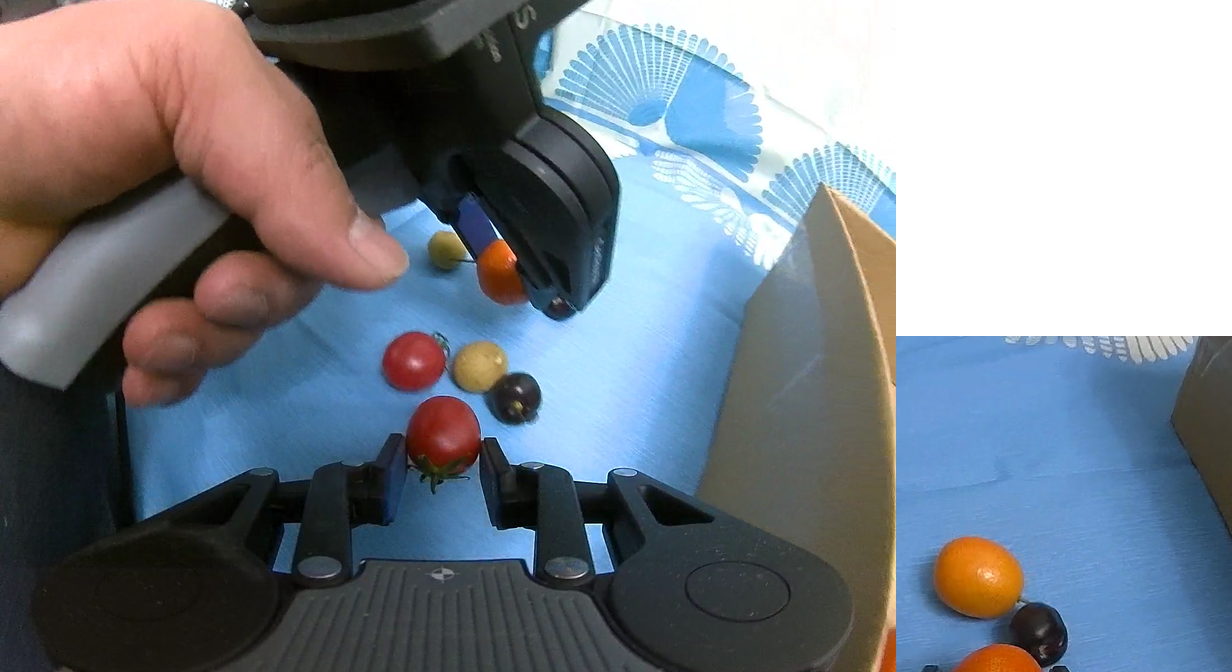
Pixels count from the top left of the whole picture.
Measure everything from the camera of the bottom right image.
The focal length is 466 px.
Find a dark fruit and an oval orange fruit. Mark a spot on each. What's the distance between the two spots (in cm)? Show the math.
Dark fruit: at (1040, 634), depth ≈ 19.3 cm
Oval orange fruit: at (979, 576), depth ≈ 20.0 cm
Offset in the image plane ≈ 3.5 cm
Depth offset = 20.0 − 19.3 = 0.7 cm
Distance = √(offset in the image plane² + depth offset²) = √(3.5² + 0.7²) = 3.6 cm
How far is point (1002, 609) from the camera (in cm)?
20.7
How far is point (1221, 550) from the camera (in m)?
0.245
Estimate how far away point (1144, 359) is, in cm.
33.5
